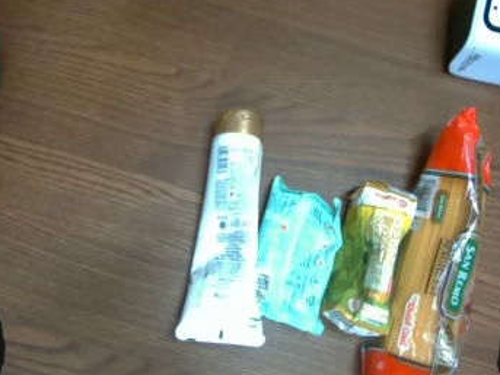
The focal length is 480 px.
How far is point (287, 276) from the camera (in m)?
0.434
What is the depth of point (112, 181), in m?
0.464
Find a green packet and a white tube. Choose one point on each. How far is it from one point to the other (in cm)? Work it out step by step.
Green packet: at (379, 218), depth ≈ 42.8 cm
White tube: at (220, 320), depth ≈ 40.8 cm
Difference in the image plane ≈ 16.6 cm
Depth difference = 42.8 − 40.8 = 2.0 cm
Total distance = √(difference in the image plane² + depth difference²) = √(16.6² + 2.0²) = 16.7 cm
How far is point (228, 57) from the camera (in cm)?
51.5
